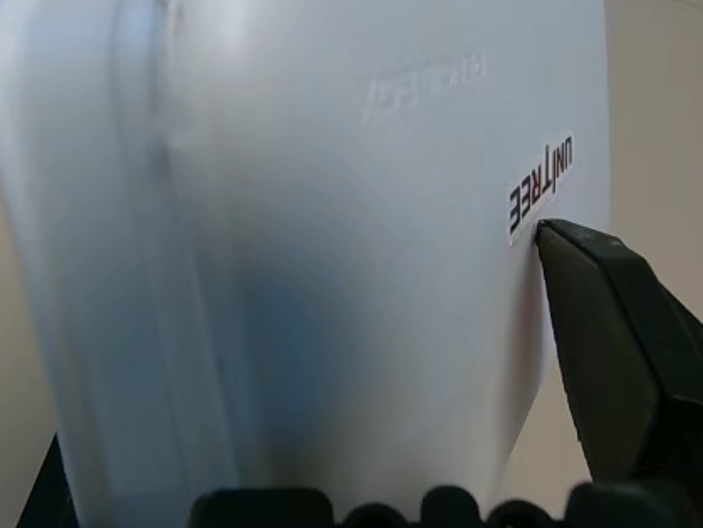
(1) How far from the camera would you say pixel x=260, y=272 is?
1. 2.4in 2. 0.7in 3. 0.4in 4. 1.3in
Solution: 1
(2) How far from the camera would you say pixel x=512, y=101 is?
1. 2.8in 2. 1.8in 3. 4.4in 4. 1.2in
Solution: 3
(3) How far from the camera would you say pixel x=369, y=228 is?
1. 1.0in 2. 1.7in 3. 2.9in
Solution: 3
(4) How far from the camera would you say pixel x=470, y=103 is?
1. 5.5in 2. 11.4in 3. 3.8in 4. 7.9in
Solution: 3
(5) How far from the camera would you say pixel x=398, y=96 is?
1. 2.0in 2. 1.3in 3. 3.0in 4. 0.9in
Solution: 3
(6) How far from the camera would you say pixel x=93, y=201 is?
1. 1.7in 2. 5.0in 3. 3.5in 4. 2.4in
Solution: 4
